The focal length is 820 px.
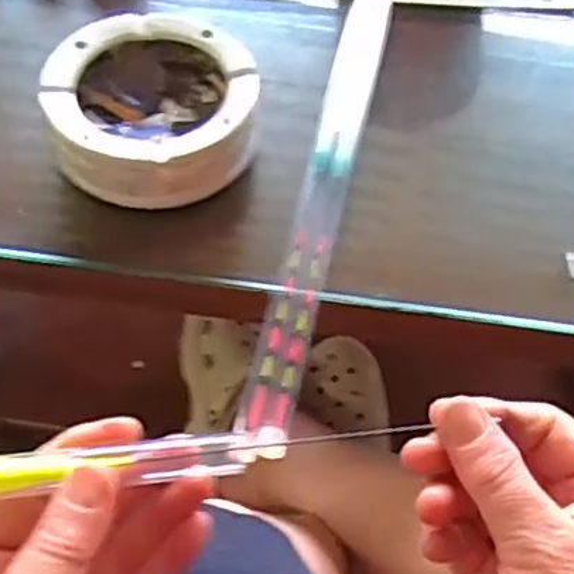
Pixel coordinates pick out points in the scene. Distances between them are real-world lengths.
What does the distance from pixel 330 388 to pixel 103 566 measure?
50.5 cm

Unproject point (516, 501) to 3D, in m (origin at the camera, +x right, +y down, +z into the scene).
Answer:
(0.077, 0.072, 0.274)

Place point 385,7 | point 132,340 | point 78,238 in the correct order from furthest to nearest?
point 132,340, point 385,7, point 78,238

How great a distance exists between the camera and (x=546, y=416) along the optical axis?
0.996 feet

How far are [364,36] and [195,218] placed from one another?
20.4cm

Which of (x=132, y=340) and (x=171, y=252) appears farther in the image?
(x=132, y=340)

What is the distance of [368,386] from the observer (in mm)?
800

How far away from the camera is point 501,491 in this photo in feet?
0.91

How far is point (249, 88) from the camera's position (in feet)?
1.82

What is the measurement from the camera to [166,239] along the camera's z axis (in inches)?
23.43

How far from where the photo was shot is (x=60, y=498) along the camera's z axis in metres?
0.28

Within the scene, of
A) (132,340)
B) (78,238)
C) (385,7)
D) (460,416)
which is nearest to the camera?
(460,416)

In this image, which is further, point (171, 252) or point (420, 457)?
point (171, 252)

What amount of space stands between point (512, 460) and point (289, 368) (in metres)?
0.23

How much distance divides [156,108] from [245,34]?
0.12 metres

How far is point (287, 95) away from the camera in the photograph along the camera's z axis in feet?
2.04

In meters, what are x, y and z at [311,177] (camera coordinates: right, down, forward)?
(0.018, -0.077, 0.573)

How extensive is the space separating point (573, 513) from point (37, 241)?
410 mm

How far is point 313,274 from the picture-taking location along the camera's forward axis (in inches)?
20.86

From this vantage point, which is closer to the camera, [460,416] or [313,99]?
[460,416]

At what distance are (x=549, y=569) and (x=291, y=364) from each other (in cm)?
25.2

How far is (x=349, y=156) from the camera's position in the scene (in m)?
0.57

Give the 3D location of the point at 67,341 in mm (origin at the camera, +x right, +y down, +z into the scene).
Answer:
(-233, 57, 891)
